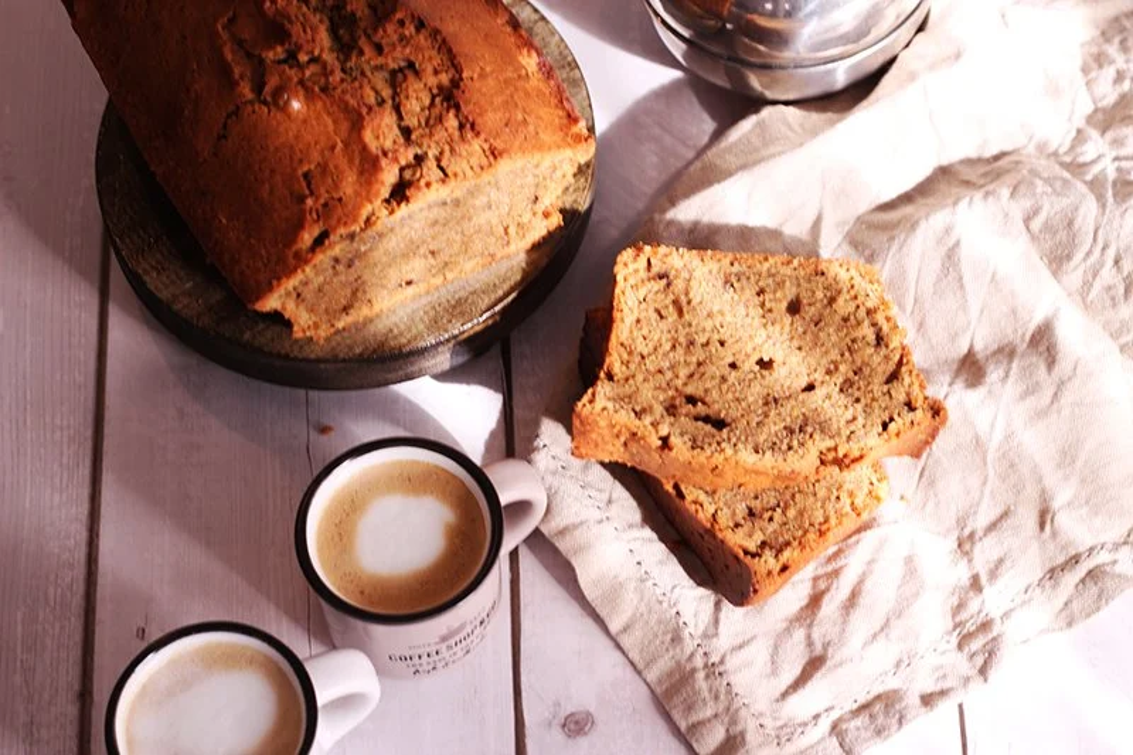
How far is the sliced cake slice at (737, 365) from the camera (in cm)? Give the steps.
Opposite edges: (581, 395), (944, 424)
Actual span ≈ 12.8 cm
Apparent span = √((944 - 581)² + (424 - 395)²) = 364 px
Focal length ≈ 2170 px
Distance from the camera = focal length · actual span / apparent span = 2170 · 12.8 / 364 = 76.3 cm
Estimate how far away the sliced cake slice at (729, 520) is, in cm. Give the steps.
Opposite edges: (581, 332), (881, 505)
Actual span ≈ 12.0 cm
Apparent span = √((881 - 581)² + (505 - 332)²) = 346 px
Distance from the camera = focal length · actual span / apparent span = 2170 · 12.0 / 346 = 75.3 cm
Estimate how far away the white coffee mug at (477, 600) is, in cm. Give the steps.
Opposite edges: (295, 517), (544, 517)
Actual span ≈ 8.1 cm
Apparent span = 544 - 295 = 249 px
Distance from the camera = focal length · actual span / apparent span = 2170 · 8.1 / 249 = 70.6 cm
